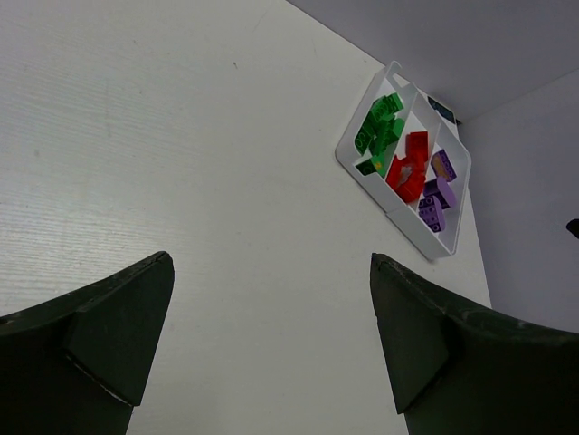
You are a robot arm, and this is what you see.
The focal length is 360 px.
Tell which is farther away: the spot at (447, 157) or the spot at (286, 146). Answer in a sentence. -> The spot at (447, 157) sits farther back.
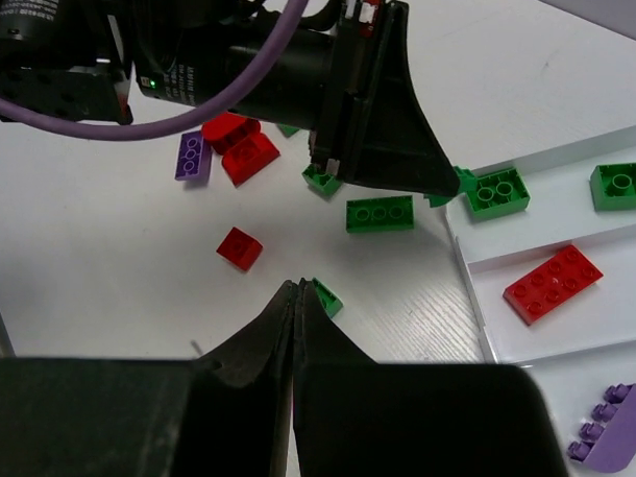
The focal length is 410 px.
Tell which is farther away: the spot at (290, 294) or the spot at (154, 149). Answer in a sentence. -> The spot at (154, 149) sits farther back.
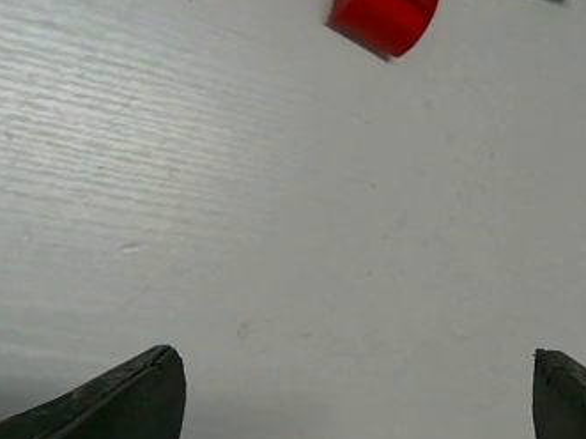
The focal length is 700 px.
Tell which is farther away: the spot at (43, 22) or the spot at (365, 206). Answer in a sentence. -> The spot at (365, 206) sits farther back.
